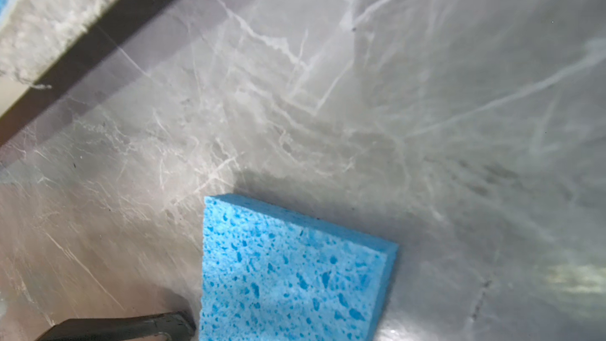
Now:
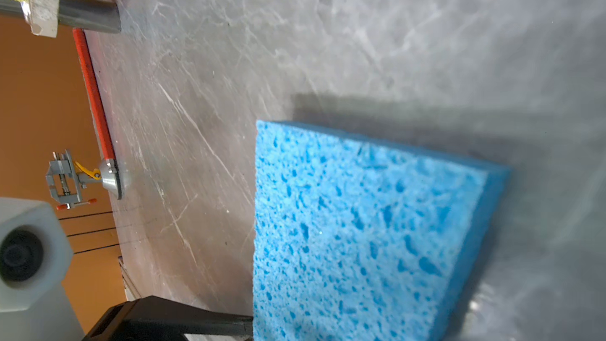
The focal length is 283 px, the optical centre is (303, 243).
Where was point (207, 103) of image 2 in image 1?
[97, 255]
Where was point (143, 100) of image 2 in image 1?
[27, 242]
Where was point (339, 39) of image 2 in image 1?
[182, 237]
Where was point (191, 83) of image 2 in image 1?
[81, 239]
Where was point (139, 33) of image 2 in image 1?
[22, 191]
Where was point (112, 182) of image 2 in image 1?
out of view
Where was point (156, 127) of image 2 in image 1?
[44, 266]
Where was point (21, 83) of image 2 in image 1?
out of view
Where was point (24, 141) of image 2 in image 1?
out of view
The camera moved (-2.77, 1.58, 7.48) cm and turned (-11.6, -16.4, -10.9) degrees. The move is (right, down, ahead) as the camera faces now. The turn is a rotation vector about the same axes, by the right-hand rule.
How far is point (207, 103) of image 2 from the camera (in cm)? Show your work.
Same point in image 1: (97, 255)
Lens distortion: small, but non-square pixels can throw off triangulation
Depth by eye ~ 16.6 cm
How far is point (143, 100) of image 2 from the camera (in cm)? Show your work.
Same point in image 1: (27, 242)
Lens distortion: small, but non-square pixels can throw off triangulation
Depth by eye ~ 26.4 cm
